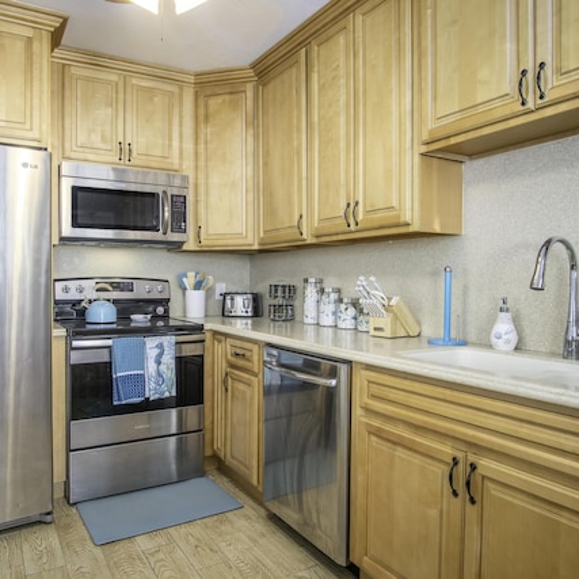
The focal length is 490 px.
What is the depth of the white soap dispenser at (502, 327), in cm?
183.6
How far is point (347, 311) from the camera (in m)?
2.566
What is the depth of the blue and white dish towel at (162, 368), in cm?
267.0
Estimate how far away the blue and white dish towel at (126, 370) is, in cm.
257.2
